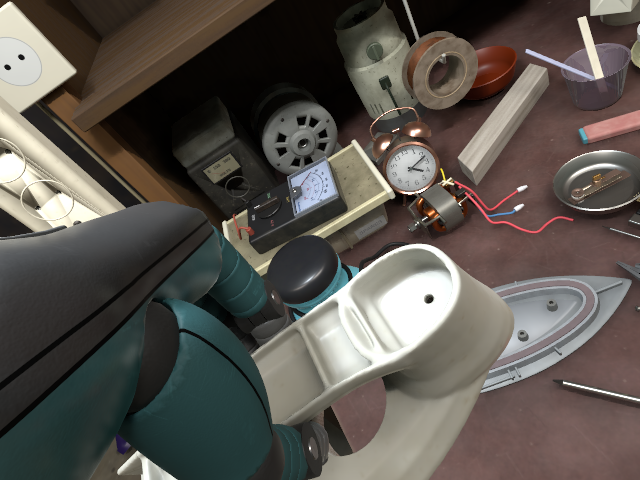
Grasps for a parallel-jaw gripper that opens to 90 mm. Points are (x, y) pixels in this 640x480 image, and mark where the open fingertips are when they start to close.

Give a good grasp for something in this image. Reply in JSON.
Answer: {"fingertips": [[429, 241], [452, 190]]}

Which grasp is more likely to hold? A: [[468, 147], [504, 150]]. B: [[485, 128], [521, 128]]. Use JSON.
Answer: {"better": "B", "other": "off_balance"}

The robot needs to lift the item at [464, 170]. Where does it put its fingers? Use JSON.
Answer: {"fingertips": [[479, 126], [531, 127]]}

